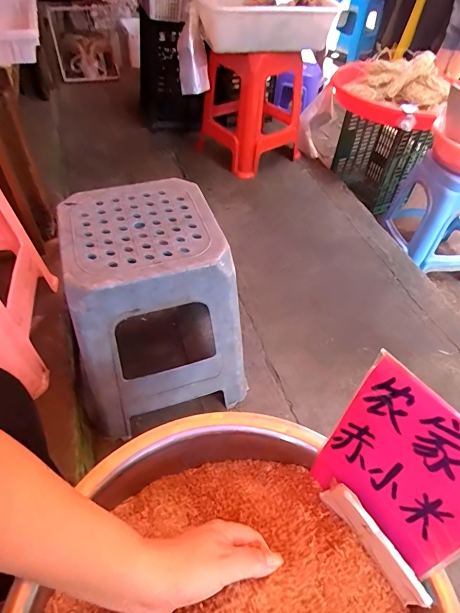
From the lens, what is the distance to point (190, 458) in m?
0.480

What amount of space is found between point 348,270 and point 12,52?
3.336 ft

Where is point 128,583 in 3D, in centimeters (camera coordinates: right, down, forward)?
(-7.4, 20.1, 27.9)

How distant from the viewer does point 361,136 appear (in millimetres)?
1720

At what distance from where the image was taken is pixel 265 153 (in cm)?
152.0

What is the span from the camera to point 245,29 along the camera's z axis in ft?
4.108

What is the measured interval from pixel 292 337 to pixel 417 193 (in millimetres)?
1107

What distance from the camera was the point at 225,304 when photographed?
699 millimetres

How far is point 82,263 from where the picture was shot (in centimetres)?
62.1

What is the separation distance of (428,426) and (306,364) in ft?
2.319

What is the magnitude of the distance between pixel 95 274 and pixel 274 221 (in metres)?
0.915

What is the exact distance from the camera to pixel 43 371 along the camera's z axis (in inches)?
30.28

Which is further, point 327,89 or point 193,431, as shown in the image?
point 327,89

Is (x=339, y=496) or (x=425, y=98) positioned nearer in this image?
(x=339, y=496)

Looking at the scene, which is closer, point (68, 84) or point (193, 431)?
point (193, 431)

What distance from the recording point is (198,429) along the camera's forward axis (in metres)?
0.462

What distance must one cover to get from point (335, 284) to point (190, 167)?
70.4 centimetres

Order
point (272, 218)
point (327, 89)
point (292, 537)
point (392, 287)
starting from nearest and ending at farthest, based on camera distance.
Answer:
point (292, 537) → point (392, 287) → point (272, 218) → point (327, 89)

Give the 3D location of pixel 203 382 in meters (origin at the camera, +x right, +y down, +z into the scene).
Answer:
(-0.057, 0.165, 0.833)

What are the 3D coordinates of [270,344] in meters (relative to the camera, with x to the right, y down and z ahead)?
(0.111, 0.103, 1.053)

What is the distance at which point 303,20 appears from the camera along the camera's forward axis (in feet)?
4.183

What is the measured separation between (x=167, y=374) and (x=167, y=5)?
49.34 inches

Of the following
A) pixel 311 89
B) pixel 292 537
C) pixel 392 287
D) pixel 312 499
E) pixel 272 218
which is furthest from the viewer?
pixel 311 89
